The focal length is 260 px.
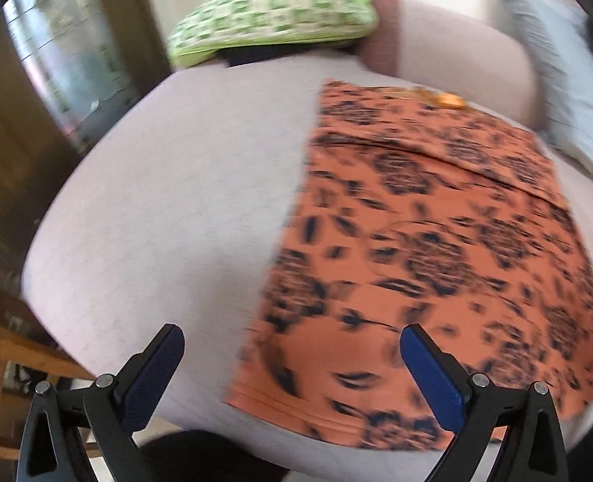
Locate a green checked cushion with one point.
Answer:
(275, 9)

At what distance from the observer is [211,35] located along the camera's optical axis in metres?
0.451

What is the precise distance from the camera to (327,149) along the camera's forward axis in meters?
0.312

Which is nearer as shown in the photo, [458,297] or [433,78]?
[458,297]

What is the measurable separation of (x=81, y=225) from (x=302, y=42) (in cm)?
60.7

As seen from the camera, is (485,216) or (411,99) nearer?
(485,216)

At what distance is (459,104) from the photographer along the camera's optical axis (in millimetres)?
345

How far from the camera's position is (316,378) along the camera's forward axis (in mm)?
185

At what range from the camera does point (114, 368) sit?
0.682ft

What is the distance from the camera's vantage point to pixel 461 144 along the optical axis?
0.288 meters

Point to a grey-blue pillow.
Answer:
[561,88]

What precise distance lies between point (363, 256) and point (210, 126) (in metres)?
0.346

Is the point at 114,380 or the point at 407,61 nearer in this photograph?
the point at 114,380

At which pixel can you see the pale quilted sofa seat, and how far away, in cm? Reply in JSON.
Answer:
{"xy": [176, 225], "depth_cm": 29.8}

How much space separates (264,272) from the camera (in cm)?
25.4

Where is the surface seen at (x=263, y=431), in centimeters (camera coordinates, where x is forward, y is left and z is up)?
(17.4, 2.8, -16.2)

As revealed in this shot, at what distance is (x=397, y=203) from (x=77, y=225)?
50.7 centimetres

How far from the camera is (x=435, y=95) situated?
0.370m

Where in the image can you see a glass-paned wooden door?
(55, 59)

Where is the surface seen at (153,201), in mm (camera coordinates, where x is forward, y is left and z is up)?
(327, 205, 59)

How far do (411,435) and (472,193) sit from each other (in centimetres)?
27.3
